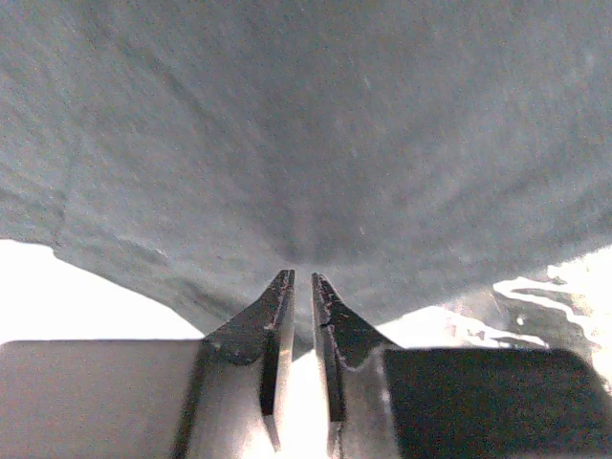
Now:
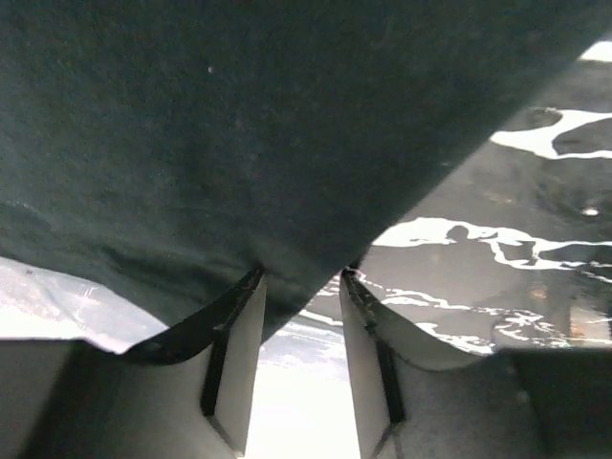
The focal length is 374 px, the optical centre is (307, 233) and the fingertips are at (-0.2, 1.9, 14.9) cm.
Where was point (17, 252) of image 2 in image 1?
[116, 275]
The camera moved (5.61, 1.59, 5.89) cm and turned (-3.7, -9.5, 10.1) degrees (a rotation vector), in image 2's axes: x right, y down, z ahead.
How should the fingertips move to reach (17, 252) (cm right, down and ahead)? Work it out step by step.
Match in image 1: (116, 275)
Lens distortion: small
Without the rotation = (116, 275) rotated by (3.7, 9.5, -10.1) degrees = (197, 274)
Parallax in x = 197 - 17 = 180 px
Pixels from centre = 197 - 307 = -110 px
Depth = (focal length * move right - pixels from centre * move ahead) / parallax = (374 * 5.61 - (-110) * 5.89) / 180 = (2098.14 - (-647.9)) / 180 = 2746.04 / 180 = 15.3 cm
Right of the camera = (x - centre x) * depth / focal length = (17 - 307) * 15.3 / 374 = -11.9 cm
Down from the camera = (y - centre y) * depth / focal length = (252 - 233) * 15.3 / 374 = 0.8 cm
From the fingertips = (right, down, depth) - fingertips = (-11.9, 0.8, 15.3) - (-0.2, 1.9, 14.9) = (-11.7, -1.1, 0.4) cm
Is that point where the fingertips would close? no
